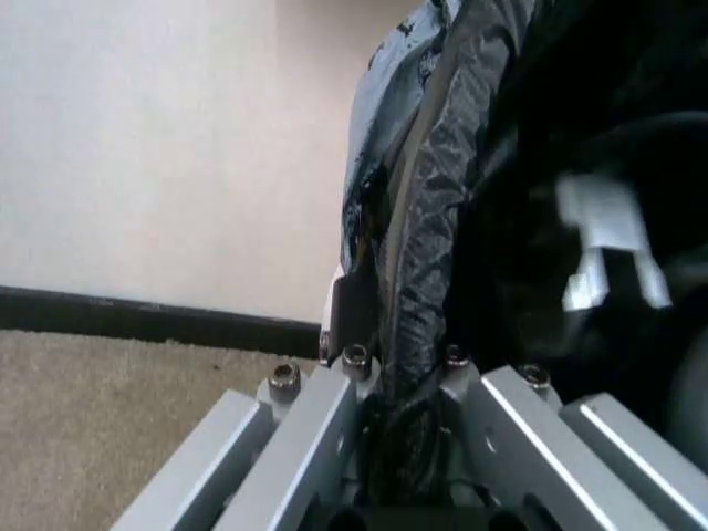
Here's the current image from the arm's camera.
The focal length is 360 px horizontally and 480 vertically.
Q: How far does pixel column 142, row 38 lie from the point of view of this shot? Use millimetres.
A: 358 mm
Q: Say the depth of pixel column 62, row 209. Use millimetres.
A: 439 mm
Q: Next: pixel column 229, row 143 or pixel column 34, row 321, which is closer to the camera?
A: Pixel column 229, row 143
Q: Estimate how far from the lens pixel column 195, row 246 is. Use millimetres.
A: 470 mm
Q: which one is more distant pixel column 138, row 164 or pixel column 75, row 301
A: Pixel column 75, row 301
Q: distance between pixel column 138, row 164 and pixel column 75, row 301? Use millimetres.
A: 199 mm
